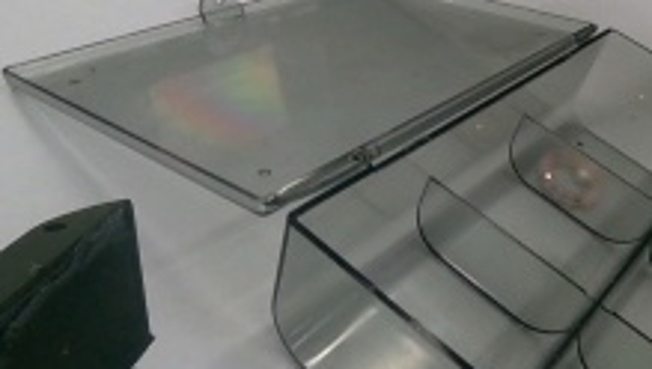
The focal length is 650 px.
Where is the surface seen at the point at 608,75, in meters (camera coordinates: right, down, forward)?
(0.117, -0.045, 0.259)

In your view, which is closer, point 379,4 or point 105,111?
point 105,111

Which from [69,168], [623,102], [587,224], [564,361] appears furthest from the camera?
[623,102]

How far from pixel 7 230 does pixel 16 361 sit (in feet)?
0.419

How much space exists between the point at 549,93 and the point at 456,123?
0.074 meters

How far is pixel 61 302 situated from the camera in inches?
2.88

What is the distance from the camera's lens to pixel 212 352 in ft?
0.544

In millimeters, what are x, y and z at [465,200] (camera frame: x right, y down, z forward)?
(50, 6, 226)

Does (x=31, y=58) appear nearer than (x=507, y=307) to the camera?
No

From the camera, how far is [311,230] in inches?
5.55

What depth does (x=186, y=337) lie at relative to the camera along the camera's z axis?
16.8 cm

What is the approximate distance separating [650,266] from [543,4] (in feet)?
0.663

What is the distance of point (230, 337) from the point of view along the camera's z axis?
17.0 cm

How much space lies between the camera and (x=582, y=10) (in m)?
0.377

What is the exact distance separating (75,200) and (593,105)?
0.204 meters

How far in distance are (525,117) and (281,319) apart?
12.4 centimetres

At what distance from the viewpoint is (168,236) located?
19.0 centimetres

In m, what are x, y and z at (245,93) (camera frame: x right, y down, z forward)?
(-0.029, -0.033, 0.245)

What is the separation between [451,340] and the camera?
0.180m

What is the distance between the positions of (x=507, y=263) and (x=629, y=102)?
10.2cm

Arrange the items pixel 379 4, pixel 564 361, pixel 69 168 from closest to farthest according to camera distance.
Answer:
1. pixel 564 361
2. pixel 69 168
3. pixel 379 4

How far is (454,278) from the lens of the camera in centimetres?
19.8
